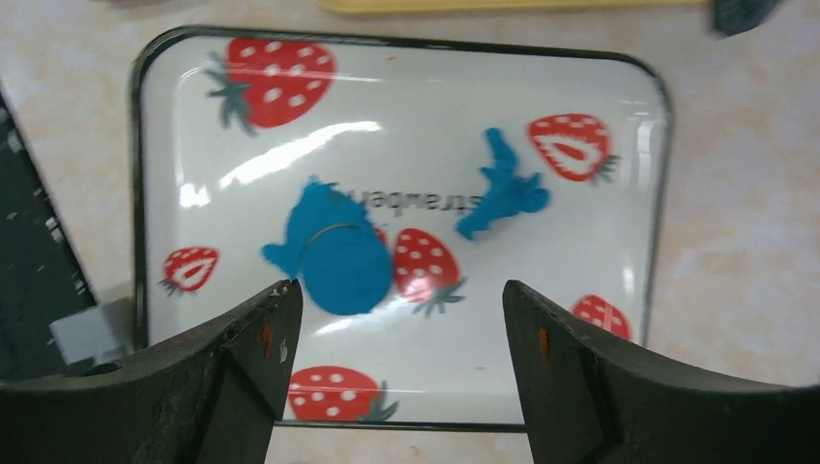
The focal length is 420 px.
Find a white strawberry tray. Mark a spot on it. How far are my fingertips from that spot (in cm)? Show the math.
Where the fingertips would meet: pixel (399, 292), depth ≈ 14.9 cm
White strawberry tray: pixel (278, 110), depth ≈ 28.1 cm
Forward = object depth - fingertip depth = 28.1 - 14.9 = 13.2 cm
Right of the fingertips ≈ -8.5 cm
Down from the fingertips ≈ -10.4 cm
Total distance = √(forward² + right² + down²) = √(13.2² + (-8.5)² + (-10.4)²) = 18.8 cm
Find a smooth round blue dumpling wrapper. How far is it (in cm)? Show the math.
Pixel: (345, 258)
Opposite edges: (302, 271), (392, 271)
Span in the image = 392 - 302 = 90 px
True span ≈ 6.3 cm
Distance from the camera = focal length × true span / span in the image = 420 × 6.3 / 90 = 29.4 cm
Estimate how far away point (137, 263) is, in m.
0.29
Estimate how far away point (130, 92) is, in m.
0.28
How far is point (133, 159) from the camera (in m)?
0.28
